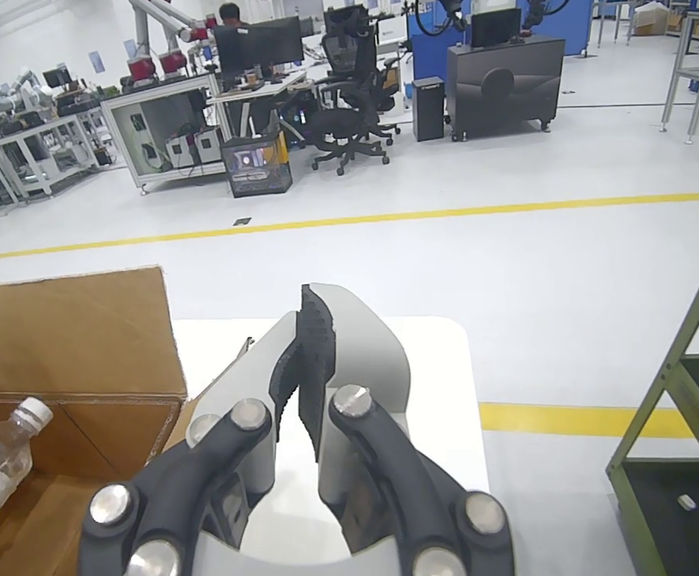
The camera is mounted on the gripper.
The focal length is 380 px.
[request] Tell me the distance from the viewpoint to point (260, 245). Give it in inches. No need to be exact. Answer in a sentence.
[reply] Measured from the camera, point (260, 245) is 92 inches away.
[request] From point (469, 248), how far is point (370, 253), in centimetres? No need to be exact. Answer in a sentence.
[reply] Point (469, 248) and point (370, 253) sit about 50 centimetres from each other.
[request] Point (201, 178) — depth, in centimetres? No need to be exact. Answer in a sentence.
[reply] Point (201, 178) has a depth from the camera of 374 centimetres.
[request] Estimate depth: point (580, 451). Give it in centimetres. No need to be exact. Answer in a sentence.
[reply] The range from the camera to point (580, 451) is 104 centimetres.
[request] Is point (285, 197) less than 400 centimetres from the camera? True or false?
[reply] True
